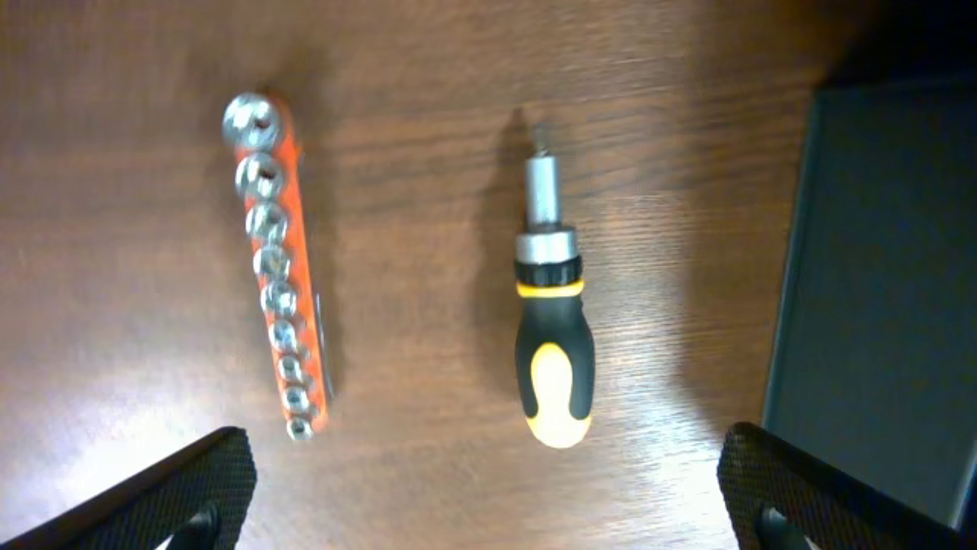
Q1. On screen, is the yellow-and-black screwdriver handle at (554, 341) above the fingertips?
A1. Yes.

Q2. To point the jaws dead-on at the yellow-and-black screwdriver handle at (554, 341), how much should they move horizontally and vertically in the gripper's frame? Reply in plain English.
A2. The in-plane displacement from the gripper axis to the yellow-and-black screwdriver handle at (554, 341) amounts to 23 millimetres right and 25 millimetres down.

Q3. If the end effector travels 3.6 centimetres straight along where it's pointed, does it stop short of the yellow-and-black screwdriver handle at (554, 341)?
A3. Yes.

